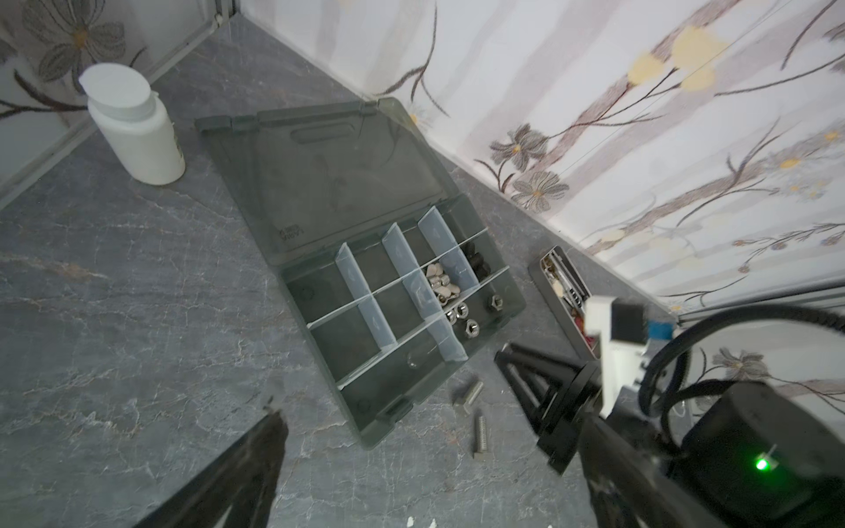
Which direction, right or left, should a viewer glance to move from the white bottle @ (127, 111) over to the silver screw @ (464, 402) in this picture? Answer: Right.
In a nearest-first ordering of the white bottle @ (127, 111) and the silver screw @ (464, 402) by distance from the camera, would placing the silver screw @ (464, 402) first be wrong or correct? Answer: Wrong.
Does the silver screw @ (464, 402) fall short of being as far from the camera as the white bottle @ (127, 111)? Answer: No.
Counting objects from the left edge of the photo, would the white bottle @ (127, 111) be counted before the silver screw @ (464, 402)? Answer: Yes.
